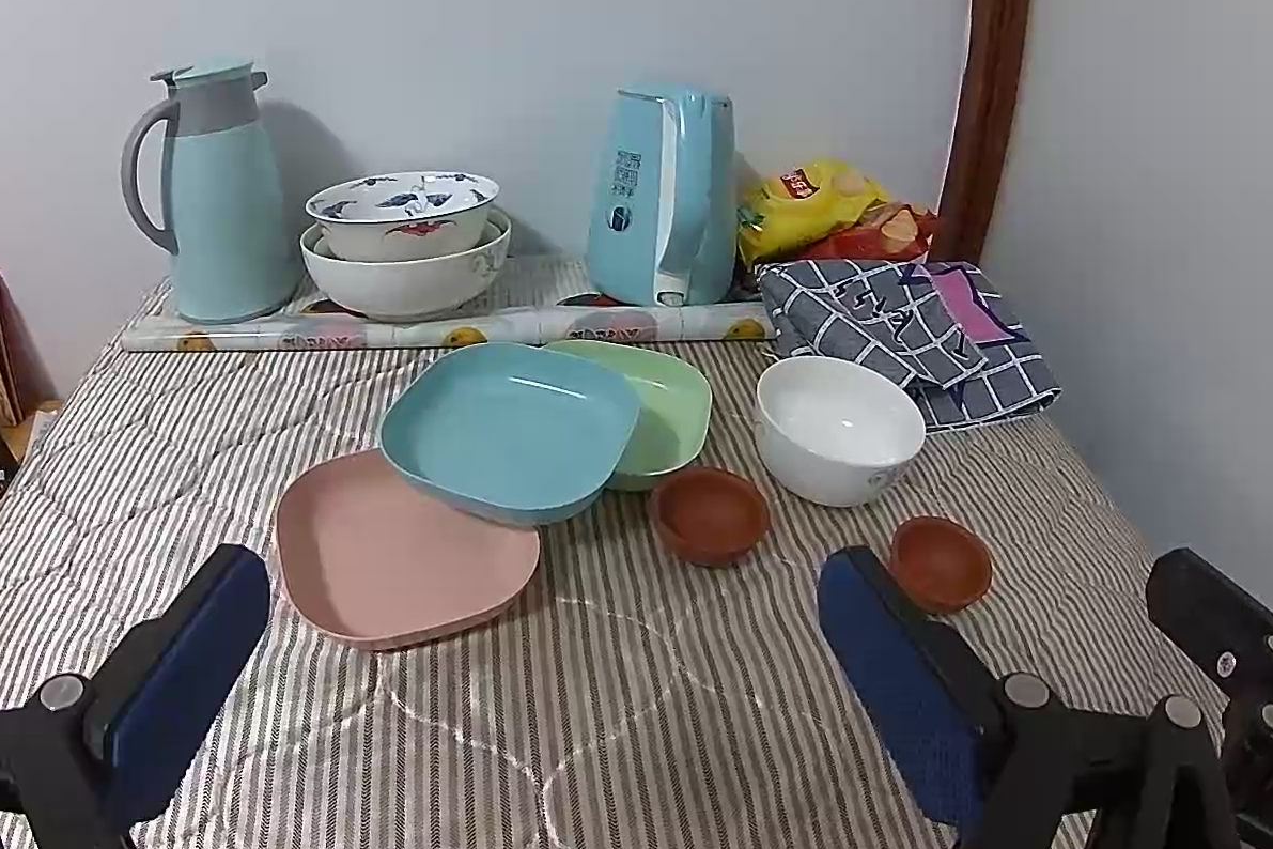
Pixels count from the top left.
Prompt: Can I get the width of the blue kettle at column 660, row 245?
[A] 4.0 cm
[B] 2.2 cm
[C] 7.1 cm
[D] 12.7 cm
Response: [D]

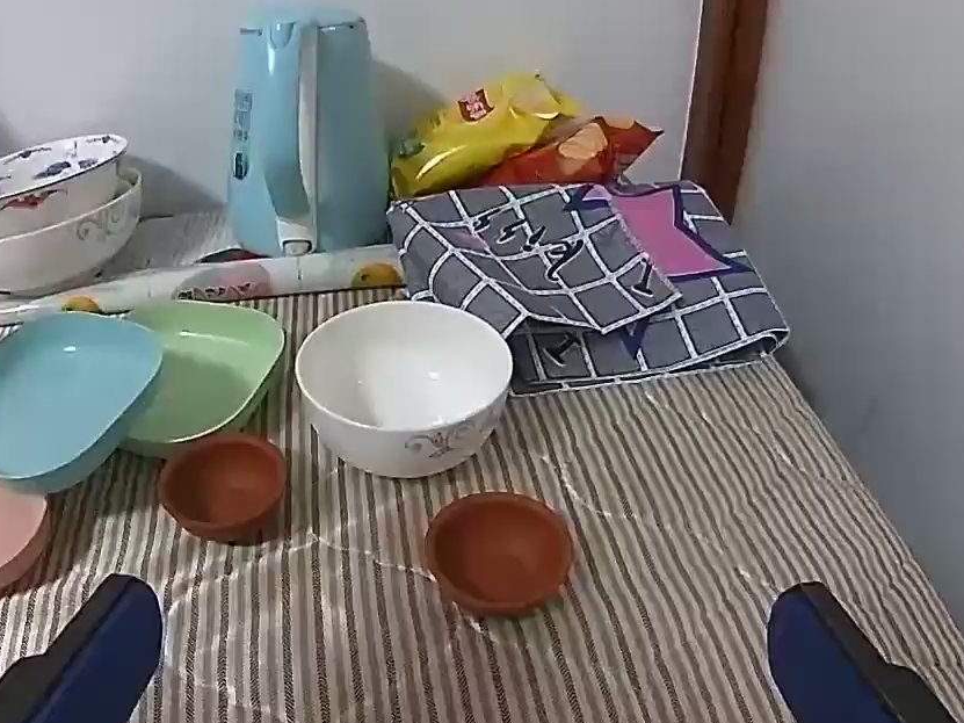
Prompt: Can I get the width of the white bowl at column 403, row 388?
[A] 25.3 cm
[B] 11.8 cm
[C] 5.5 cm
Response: [B]

